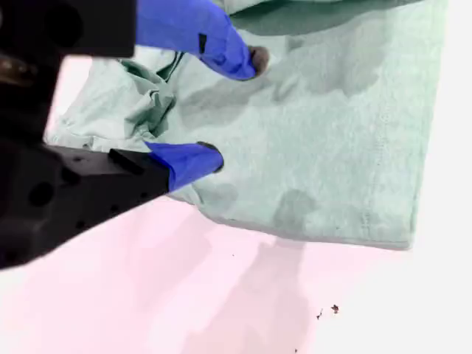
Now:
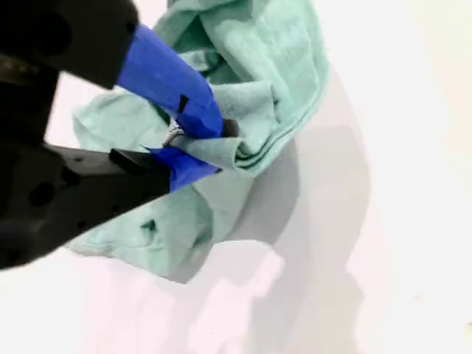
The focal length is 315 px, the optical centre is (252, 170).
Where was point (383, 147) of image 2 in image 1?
out of view
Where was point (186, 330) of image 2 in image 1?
[184, 280]
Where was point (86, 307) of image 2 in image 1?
[81, 241]
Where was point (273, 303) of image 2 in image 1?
[300, 266]
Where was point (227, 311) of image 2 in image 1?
[240, 267]
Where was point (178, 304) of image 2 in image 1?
[187, 251]
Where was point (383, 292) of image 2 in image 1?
[449, 274]
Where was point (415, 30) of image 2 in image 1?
out of view
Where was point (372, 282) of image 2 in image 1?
[436, 260]
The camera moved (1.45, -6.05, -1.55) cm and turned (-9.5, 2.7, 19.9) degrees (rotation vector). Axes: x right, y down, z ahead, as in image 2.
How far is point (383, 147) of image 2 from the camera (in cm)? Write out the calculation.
In image 1: out of view, so can't triangulate
Depth by eye ≈ 14.2 cm
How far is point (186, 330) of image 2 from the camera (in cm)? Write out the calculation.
In image 1: (184, 280)
Lens distortion: too large to triangulate
Depth by eye ≈ 19.6 cm
